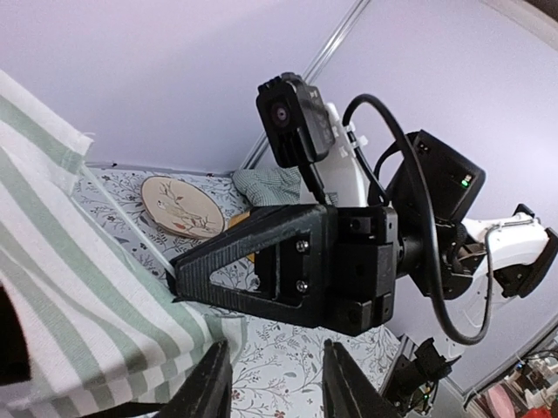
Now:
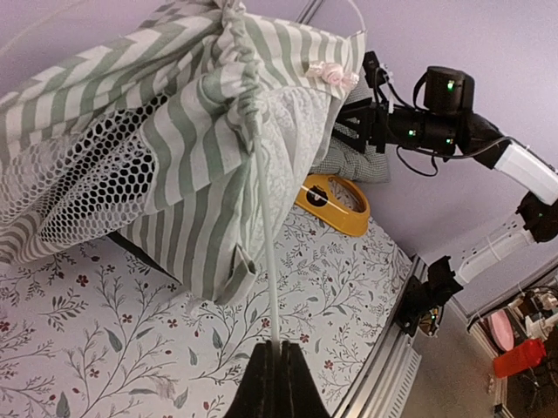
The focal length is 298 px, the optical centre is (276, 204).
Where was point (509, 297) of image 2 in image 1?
[506, 368]
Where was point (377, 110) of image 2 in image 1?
moved
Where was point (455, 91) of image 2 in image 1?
moved
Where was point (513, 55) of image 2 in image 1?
[493, 121]
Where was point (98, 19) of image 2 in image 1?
[99, 67]
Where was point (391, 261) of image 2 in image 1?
[378, 341]
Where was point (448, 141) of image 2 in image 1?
moved
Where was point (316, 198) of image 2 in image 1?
hidden
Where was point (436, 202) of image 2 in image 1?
hidden
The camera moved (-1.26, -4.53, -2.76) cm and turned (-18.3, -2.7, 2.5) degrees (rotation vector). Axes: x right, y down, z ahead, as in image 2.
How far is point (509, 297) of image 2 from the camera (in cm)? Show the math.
In image 1: (506, 368)
Lens distortion: too large to triangulate
Estimated depth ≈ 66.4 cm
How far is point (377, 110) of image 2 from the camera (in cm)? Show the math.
In image 1: it moved, so can't triangulate
Estimated depth ≈ 38.0 cm
